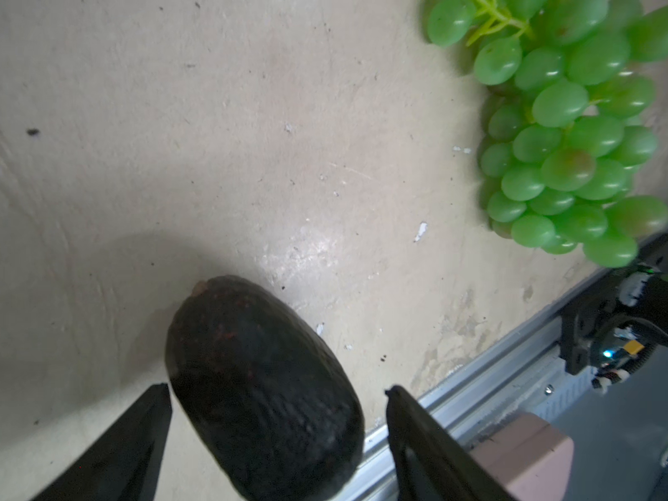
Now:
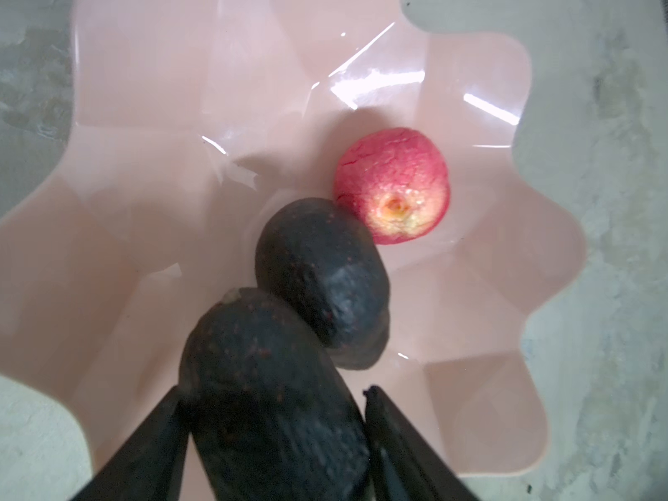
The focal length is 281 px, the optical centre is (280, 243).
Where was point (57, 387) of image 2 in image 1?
out of view
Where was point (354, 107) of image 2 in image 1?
out of view
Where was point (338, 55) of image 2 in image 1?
out of view
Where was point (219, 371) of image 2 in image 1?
on the gripper
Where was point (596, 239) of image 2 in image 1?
out of view
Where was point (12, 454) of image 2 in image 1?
out of view
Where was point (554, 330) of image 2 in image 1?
out of view
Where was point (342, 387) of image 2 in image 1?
on the gripper
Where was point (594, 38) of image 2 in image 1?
out of view
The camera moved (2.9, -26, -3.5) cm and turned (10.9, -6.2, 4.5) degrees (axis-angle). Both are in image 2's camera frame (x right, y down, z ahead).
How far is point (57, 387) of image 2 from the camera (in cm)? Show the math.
Same point in image 1: out of view, so can't triangulate
Depth by eye ≈ 9.1 cm
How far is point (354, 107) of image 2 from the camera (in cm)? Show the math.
Same point in image 1: out of view, so can't triangulate
Depth by eye ≈ 16.2 cm
